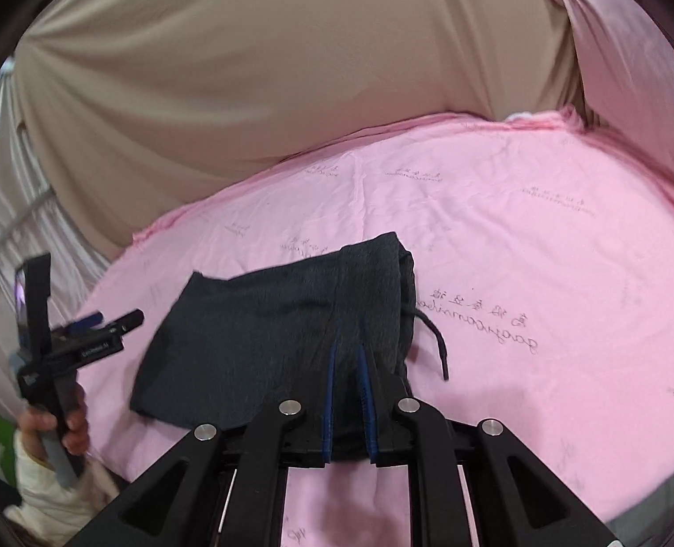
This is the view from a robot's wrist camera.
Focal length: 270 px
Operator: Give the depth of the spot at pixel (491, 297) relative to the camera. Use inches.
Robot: 8.5 in
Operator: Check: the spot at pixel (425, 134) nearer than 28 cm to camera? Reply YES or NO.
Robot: NO
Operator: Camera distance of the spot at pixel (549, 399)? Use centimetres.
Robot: 13.7 cm
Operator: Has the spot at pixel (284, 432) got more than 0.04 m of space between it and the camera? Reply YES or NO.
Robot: YES
